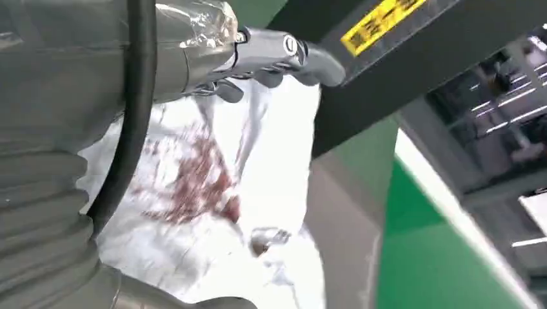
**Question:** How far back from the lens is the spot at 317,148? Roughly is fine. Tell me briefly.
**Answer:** Along the camera's viewing axis, the spot at 317,148 is 43 cm out.

